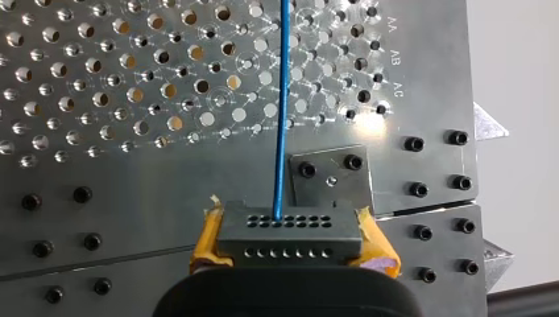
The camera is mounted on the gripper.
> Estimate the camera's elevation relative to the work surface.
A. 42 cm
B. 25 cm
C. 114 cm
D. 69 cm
B
